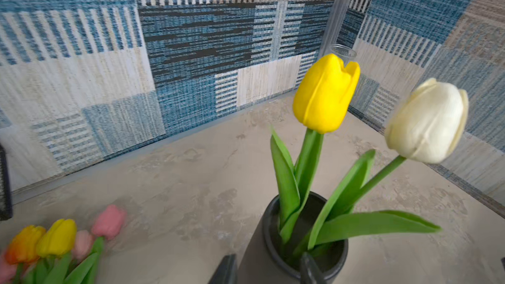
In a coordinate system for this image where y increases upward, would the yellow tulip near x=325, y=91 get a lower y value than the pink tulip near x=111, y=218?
no

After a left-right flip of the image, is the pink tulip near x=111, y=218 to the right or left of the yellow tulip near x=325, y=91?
right

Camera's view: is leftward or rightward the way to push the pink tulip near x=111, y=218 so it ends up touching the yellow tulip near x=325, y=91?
rightward

